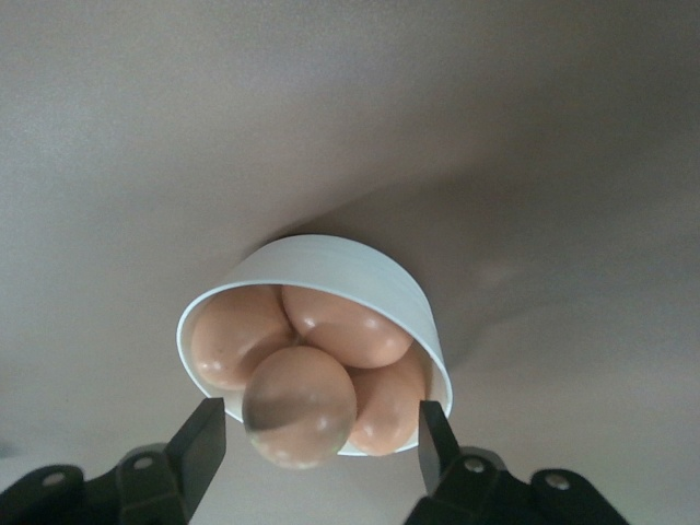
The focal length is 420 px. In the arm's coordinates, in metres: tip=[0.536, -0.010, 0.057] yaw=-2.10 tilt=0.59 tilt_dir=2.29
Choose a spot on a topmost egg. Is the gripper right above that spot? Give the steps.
Topmost egg: at (300, 405)
Where the gripper would land: (324, 418)
Offset right in the picture ≈ -0.005 m
Offset up in the picture ≈ 0.021 m
Picture right, in the arm's axes = (cos(yaw), sin(yaw)) = (cos(-2.10), sin(-2.10)) = (-0.505, -0.863)
Picture up, in the arm's axes = (-sin(yaw), cos(yaw)) = (0.863, -0.505)
Move = offset right × picture right + offset up × picture up = -0.005 × (-0.505, -0.863) + 0.021 × (0.863, -0.505) = (0.021, -0.006) m
Goal = tip + move = (0.536, -0.010) + (0.021, -0.006) = (0.557, -0.016) m
Length of the move = √(0.021² + (-0.006)²) = 0.022 m
Lined up (within 0.02 m)? 0.022 ≥ 0.02, so no
